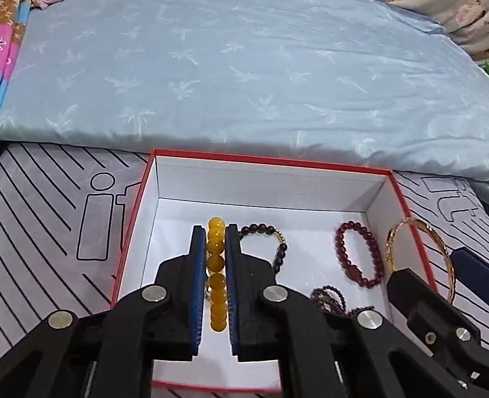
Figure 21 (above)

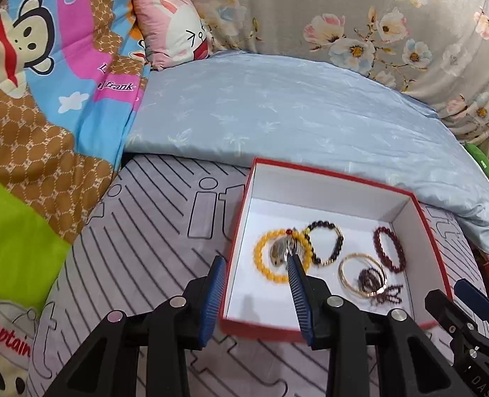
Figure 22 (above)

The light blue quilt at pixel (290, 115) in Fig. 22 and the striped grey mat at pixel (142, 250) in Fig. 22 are 14.3 inches apart.
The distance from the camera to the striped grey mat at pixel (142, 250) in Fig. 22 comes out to 8.6 inches.
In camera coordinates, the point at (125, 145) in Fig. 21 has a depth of 12.1 inches.
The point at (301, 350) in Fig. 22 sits 6.2 inches from the camera.
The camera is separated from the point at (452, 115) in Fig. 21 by 18.1 inches.
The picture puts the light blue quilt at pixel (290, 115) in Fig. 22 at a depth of 16.3 inches.
